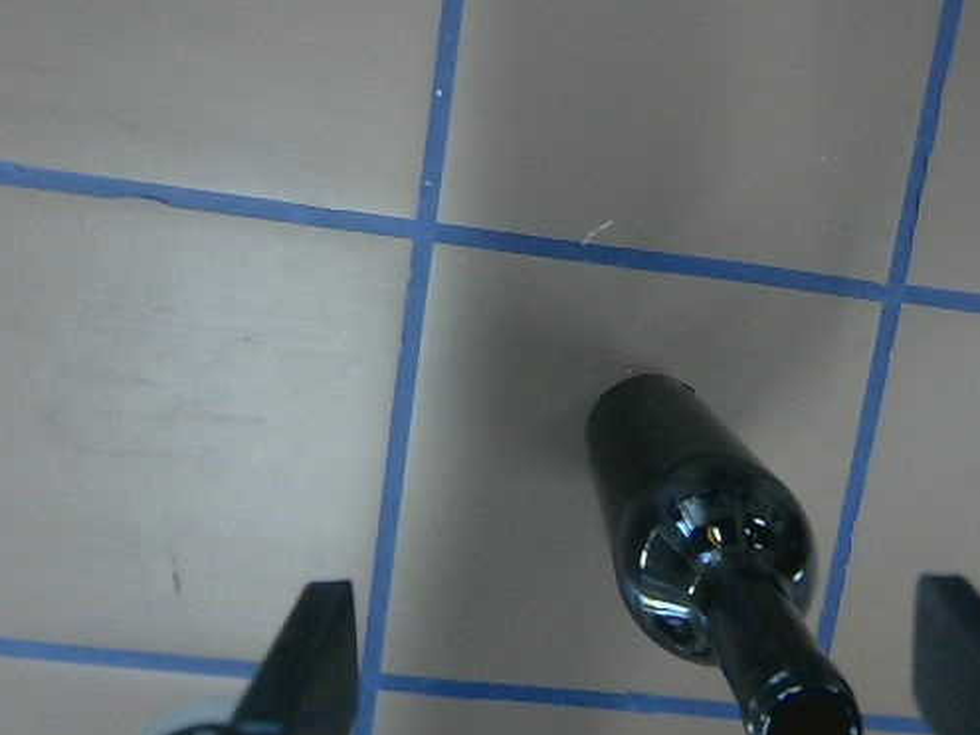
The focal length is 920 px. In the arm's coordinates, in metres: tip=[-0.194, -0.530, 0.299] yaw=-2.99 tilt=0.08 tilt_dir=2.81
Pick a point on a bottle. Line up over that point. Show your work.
Bottle: at (707, 533)
Going straight down, the gripper lands at: (540, 300)
Error right in the picture ≈ 0.048 m
Error up in the picture ≈ -0.051 m
Picture right, in the arm's axes = (cos(yaw), sin(yaw)) = (cos(-2.99), sin(-2.99)) = (-0.989, -0.151)
Picture up, in the arm's axes = (-sin(yaw), cos(yaw)) = (0.151, -0.989)
Move = error right · picture right + error up · picture up = 0.048 · (-0.989, -0.151) + (-0.051) · (0.151, -0.989) = (-0.055, 0.043) m
Goal = tip + move = (-0.194, -0.530) + (-0.055, 0.043) = (-0.249, -0.487) m
Length of the move = √((-0.055)² + 0.043²) = 0.070 m
Lined up before the move (within 0.02 m)? 0.070 ≥ 0.02, so no
